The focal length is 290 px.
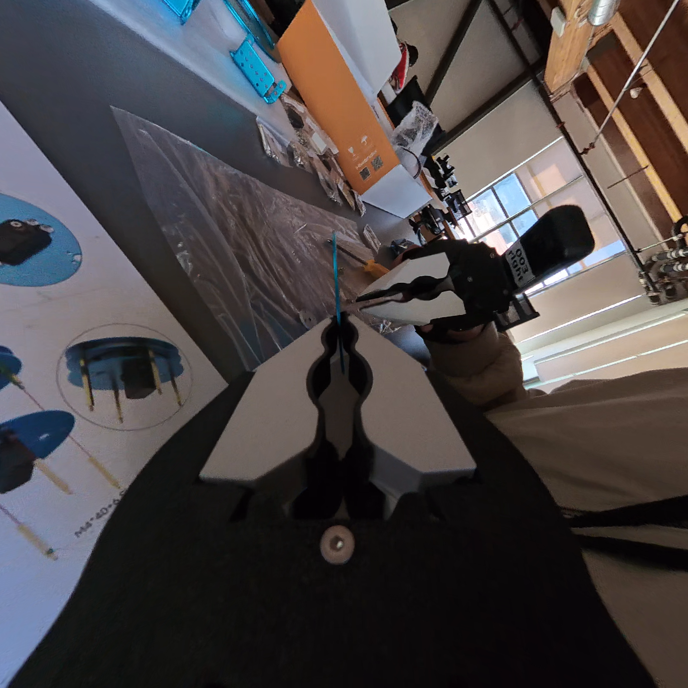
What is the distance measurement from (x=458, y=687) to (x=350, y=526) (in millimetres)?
23

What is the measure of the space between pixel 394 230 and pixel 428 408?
0.61m

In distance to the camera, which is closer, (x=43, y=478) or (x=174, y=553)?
(x=174, y=553)

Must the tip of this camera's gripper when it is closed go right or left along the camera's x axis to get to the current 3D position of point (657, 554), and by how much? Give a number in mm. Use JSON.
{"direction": "right", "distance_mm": 204}

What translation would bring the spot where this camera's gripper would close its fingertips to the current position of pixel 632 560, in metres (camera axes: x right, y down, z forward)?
(0.196, 0.162, 0.043)

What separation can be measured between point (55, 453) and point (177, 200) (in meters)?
0.15

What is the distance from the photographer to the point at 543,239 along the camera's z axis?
0.23 metres

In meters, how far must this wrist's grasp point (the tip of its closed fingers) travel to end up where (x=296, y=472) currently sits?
0.10

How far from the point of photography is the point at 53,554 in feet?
0.28

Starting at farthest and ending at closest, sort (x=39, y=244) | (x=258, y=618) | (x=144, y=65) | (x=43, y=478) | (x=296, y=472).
(x=144, y=65) → (x=39, y=244) → (x=43, y=478) → (x=296, y=472) → (x=258, y=618)

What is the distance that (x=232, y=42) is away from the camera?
0.34 meters

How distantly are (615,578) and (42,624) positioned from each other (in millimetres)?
295

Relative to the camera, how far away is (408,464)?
67mm

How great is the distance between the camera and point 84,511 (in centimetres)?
9.3

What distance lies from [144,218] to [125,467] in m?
0.13

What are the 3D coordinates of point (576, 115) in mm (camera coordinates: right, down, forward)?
(3881, -3815, 4829)

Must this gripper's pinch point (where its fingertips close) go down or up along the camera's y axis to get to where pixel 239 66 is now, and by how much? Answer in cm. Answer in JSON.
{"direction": "up", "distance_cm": 29.3}

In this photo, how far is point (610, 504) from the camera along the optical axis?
0.23m

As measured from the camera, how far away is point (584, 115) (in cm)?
477.5

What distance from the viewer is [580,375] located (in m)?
3.84

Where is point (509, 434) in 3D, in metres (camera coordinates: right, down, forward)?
(0.182, 0.099, 0.317)

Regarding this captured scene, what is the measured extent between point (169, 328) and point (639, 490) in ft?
1.15

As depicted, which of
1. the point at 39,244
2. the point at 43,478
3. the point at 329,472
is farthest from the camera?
the point at 329,472

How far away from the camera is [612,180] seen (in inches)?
184.87

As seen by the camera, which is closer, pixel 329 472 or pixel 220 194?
pixel 329 472

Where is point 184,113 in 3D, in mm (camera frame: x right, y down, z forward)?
(-122, -176, 220)

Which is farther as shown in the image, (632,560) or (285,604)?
(632,560)
